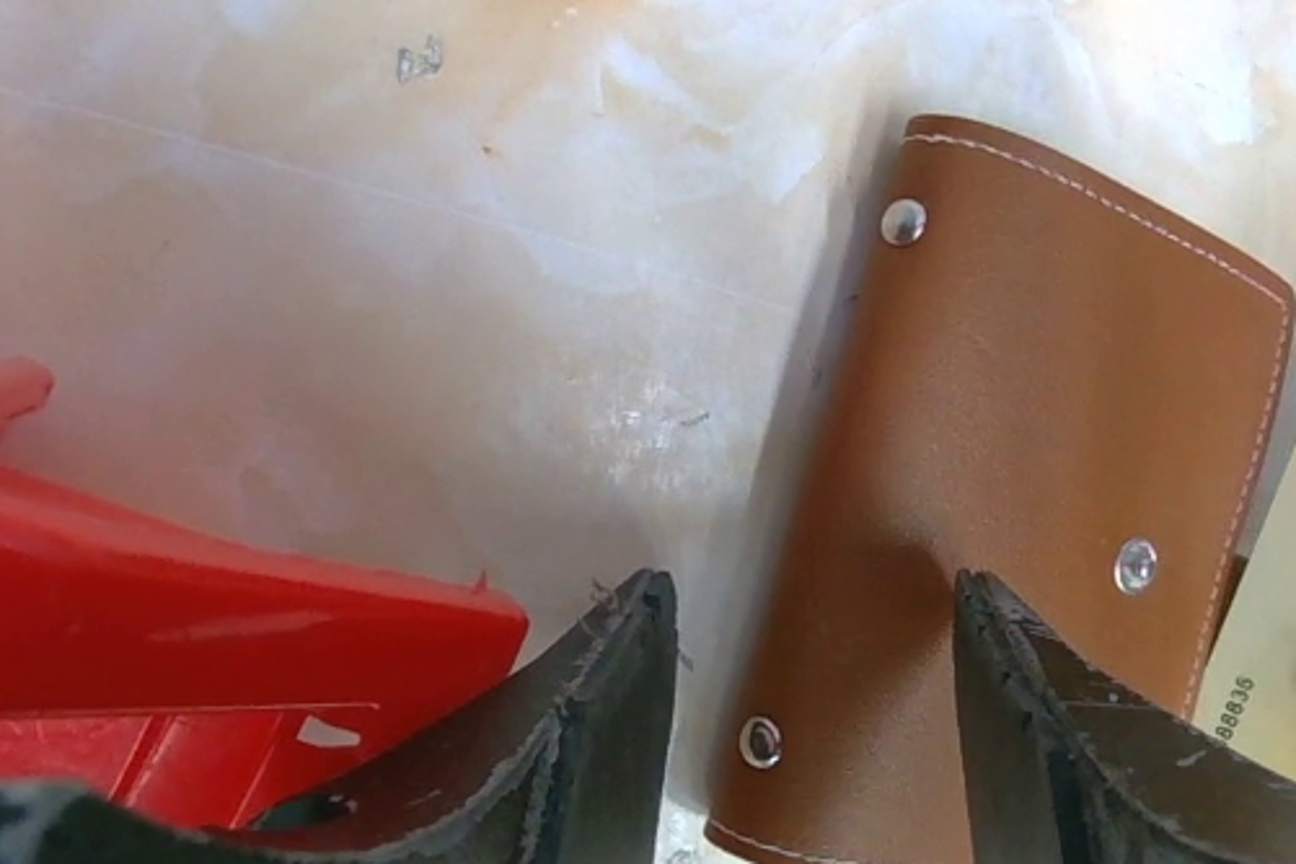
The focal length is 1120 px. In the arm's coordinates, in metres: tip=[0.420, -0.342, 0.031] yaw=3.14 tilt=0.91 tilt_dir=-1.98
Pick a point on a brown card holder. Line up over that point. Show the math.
Brown card holder: pixel (1046, 422)
Going straight down, the gripper lands at: (804, 598)
Offset right in the image ≈ 0.036 m
Offset up in the image ≈ 0.023 m
Image right, in the arm's axes = (cos(yaw), sin(yaw)) = (cos(3.14), sin(3.14)) = (-1.000, 0.002)
Image up, in the arm's axes = (-sin(yaw), cos(yaw)) = (-0.002, -1.000)
Move = offset right * image right + offset up * image up = 0.036 * (-1.000, 0.002) + 0.023 * (-0.002, -1.000) = (-0.036, -0.023) m
New position = tip + move = (0.420, -0.342) + (-0.036, -0.023) = (0.384, -0.365) m
Length of the move = sqrt((-0.036)^2 + (-0.023)^2) = 0.043 m
Lined up to begin with (within 0.02 m)? 0.043 >= 0.02, so no
